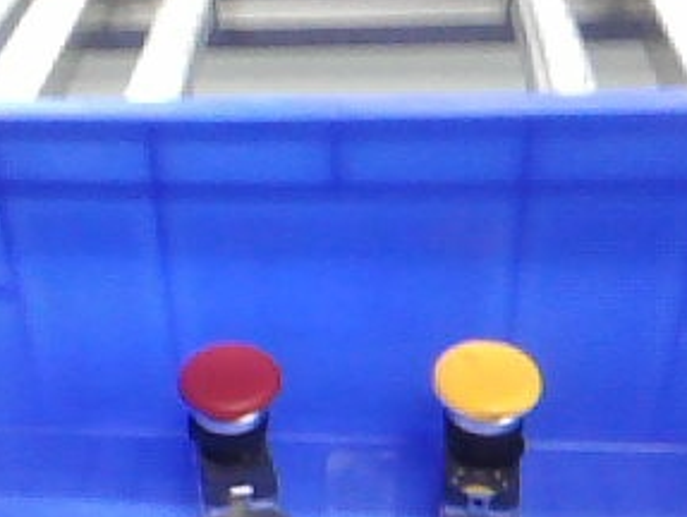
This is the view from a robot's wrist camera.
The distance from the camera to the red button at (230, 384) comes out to thirty-nine centimetres.
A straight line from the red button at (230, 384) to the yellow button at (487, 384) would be nine centimetres long.
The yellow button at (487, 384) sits thirty-nine centimetres from the camera.
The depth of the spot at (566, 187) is forty centimetres.
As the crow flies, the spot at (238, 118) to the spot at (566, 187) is eleven centimetres.
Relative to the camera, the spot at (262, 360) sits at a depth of forty centimetres.
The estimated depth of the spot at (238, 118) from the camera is thirty-nine centimetres.
